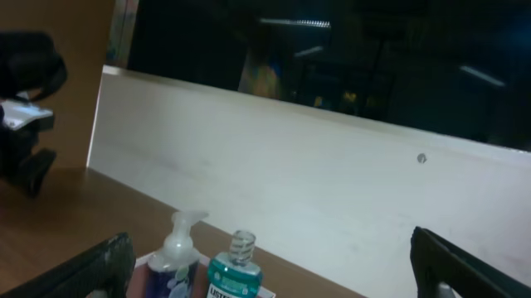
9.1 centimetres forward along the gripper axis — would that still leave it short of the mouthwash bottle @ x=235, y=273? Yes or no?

Yes

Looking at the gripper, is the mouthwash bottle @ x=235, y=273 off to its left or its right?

Left

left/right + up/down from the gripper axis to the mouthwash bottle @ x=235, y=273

Left by 3.8 centimetres, then down by 22.5 centimetres

